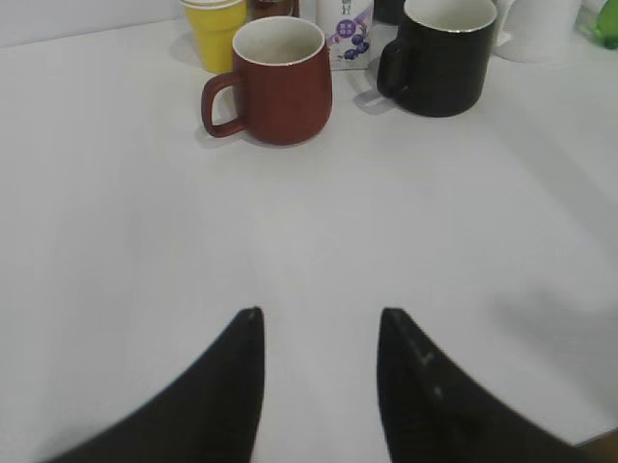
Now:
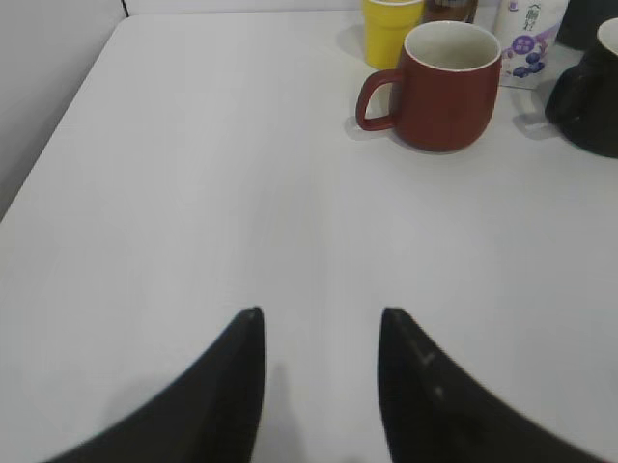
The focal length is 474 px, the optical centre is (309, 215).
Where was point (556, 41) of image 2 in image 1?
[374, 21]
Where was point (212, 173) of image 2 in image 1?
[62, 216]
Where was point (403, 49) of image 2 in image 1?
[233, 51]
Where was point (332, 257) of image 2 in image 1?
[212, 271]
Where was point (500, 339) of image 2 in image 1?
[384, 305]
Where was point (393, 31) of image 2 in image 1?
[222, 34]
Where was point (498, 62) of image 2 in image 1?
[324, 49]
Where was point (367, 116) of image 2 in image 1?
[215, 122]
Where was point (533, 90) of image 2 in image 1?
[365, 69]
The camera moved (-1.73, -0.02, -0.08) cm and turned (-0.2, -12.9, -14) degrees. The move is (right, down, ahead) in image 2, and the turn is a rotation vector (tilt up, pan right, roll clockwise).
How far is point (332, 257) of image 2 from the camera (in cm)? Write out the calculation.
Match in image 1: (212, 271)
Lens distortion: small
With the camera's turn undone = (212, 271) rotated by (0.2, 12.9, 14) degrees = (309, 256)
Disparity in x = 309 - 332 = -23 px
Pixels from centre = 309 - 309 = 0 px
Depth = (focal length · move right - pixels from centre · move ahead) / disparity = (474 · (-1.73) - 0 · (-0.08)) / (-23) = (-820.02 - 0) / (-23) = -820.02 / (-23) = 35.7 cm
